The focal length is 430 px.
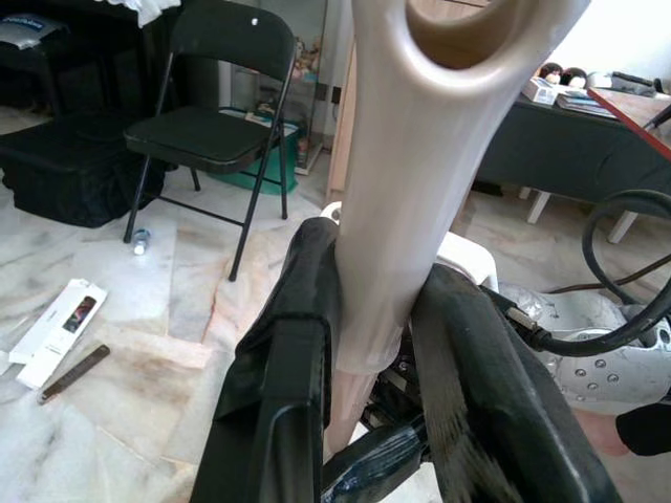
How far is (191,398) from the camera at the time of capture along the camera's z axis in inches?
41.09

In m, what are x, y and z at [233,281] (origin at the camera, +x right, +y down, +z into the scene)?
(-0.355, 0.085, 1.412)

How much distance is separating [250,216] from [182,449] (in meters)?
0.739

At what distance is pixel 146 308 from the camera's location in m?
1.239

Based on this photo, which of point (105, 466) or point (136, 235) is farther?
point (136, 235)

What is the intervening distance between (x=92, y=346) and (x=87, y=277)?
28.3 centimetres

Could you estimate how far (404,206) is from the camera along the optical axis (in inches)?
2.73

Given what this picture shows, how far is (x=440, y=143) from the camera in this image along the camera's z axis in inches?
2.42

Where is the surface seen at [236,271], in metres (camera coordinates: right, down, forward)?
(-0.347, 0.053, 1.420)

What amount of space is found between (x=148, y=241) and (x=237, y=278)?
346 mm

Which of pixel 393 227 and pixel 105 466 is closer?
pixel 393 227

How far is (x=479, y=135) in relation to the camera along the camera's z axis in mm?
63

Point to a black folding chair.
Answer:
(225, 116)

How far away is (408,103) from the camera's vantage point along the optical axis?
0.193 feet

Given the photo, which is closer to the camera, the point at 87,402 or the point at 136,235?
the point at 87,402

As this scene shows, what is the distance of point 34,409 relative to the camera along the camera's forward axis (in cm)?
95.1

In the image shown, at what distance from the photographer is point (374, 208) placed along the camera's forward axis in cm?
7.1

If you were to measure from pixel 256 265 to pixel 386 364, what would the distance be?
1.416 metres
